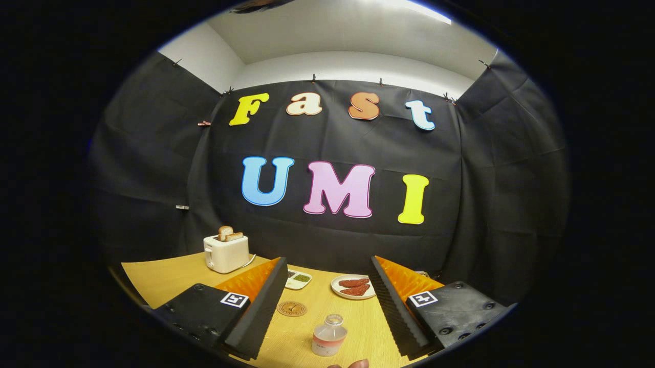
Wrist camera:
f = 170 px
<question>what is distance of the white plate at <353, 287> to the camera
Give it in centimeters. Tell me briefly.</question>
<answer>The camera is separated from the white plate at <353, 287> by 55.4 cm.</answer>
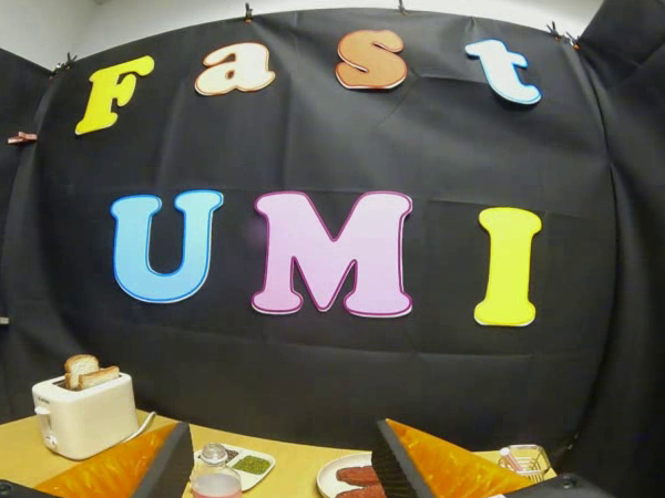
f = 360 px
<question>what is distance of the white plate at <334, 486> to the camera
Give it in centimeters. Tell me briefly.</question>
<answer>The camera is separated from the white plate at <334, 486> by 48.1 cm.</answer>
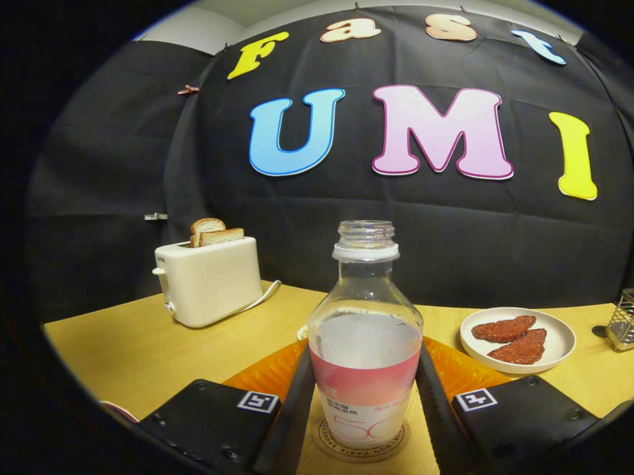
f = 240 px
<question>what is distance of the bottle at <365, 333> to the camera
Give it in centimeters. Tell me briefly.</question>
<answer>The camera is separated from the bottle at <365, 333> by 9.3 cm.</answer>
